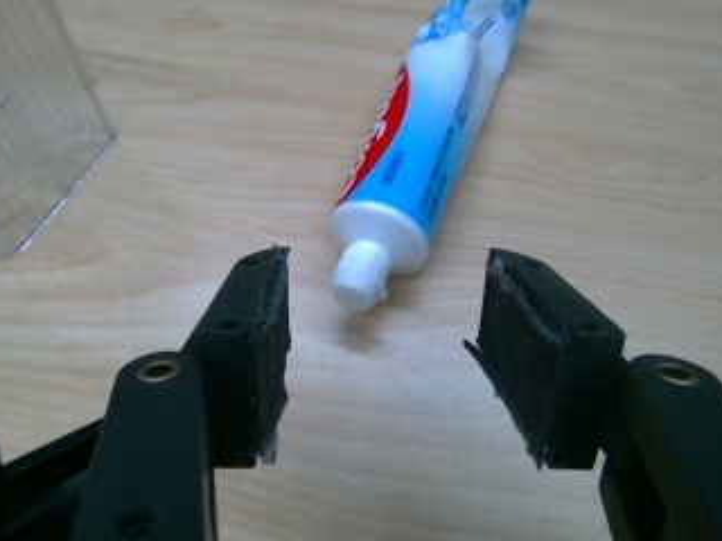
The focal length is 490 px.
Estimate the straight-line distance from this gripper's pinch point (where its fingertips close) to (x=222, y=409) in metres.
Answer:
0.047

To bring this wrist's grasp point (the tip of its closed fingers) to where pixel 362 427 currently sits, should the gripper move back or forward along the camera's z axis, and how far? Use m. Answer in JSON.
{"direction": "forward", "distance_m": 0.046}

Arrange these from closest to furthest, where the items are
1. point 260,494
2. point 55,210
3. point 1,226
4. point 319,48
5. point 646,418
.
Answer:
point 646,418
point 260,494
point 1,226
point 55,210
point 319,48

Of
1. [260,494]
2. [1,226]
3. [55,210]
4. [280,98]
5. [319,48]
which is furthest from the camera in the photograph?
[319,48]

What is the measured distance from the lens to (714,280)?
0.609 ft

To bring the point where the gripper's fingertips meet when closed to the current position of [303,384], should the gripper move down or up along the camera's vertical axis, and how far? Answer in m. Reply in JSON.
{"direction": "down", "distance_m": 0.030}

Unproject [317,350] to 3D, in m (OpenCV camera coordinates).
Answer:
(-0.016, 0.028, 0.172)

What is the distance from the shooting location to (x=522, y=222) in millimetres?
202

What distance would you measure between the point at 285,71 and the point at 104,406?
0.186 metres

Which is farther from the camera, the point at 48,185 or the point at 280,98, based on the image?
the point at 280,98

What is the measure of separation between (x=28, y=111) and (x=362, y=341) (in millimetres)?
151

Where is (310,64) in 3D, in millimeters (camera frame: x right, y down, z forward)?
(-27, -111, 261)

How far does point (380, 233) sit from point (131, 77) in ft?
0.607

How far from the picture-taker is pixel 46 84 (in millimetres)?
182

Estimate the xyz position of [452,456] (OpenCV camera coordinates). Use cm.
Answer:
(2.8, 5.8, 15.3)

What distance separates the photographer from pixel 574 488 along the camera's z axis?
148mm

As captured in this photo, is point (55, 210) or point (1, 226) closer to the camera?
point (1, 226)

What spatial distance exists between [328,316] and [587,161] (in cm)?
13.6

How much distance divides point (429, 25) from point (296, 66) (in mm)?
76

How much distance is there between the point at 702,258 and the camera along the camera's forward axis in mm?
191

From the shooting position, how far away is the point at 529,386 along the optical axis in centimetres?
8.4

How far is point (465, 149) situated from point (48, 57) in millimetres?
164

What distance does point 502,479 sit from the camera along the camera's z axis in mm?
150

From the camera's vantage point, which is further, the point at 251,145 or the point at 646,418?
the point at 251,145

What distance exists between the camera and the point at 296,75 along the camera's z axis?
0.839 ft

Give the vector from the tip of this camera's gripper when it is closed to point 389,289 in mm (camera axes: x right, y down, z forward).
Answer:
(5, -1, 72)

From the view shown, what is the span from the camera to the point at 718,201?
20.6 cm
